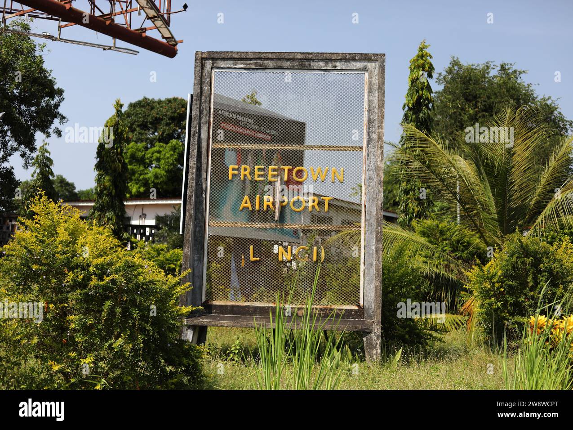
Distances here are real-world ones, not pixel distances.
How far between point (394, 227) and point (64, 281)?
7673 mm

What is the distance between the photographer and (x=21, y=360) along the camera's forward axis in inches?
197

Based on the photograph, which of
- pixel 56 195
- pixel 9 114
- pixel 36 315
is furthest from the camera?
pixel 56 195

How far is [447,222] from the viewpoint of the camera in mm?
13096

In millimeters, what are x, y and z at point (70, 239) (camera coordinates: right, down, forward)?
(-1925, 214, 4995)

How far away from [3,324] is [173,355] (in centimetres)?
146

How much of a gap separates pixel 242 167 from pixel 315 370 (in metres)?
2.65

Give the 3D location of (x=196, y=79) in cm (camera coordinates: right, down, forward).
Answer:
(-114, -172, 709)

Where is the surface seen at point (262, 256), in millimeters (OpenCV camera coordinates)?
(-300, 507, 6900)

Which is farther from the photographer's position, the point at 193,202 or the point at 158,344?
the point at 193,202

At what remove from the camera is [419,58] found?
1883 cm

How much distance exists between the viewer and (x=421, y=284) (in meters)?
9.83

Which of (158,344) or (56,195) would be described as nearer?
(158,344)

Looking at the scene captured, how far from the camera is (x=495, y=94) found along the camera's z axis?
32.9 meters

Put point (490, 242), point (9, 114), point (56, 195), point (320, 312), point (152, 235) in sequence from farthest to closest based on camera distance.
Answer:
point (56, 195)
point (9, 114)
point (152, 235)
point (490, 242)
point (320, 312)

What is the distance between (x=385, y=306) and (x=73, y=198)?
5325 cm

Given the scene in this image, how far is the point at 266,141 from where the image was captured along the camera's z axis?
7.01m

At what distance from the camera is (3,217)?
27676mm

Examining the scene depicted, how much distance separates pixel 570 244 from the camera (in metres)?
9.75

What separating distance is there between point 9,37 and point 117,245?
83.9 feet

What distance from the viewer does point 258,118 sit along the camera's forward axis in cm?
704

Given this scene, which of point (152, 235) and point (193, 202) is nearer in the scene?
point (193, 202)

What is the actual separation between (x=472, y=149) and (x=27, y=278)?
8942mm
